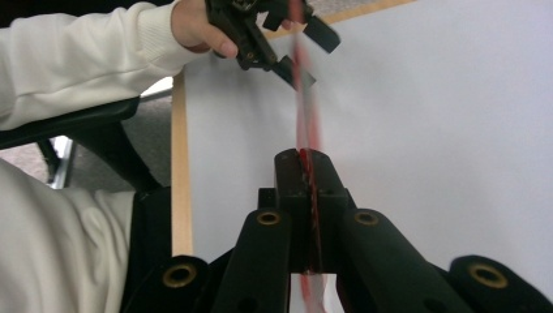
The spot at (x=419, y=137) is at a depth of 12.2in.
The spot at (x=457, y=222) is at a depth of 10.6in.
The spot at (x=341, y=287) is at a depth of 2.9in.
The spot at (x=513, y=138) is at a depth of 11.5in.
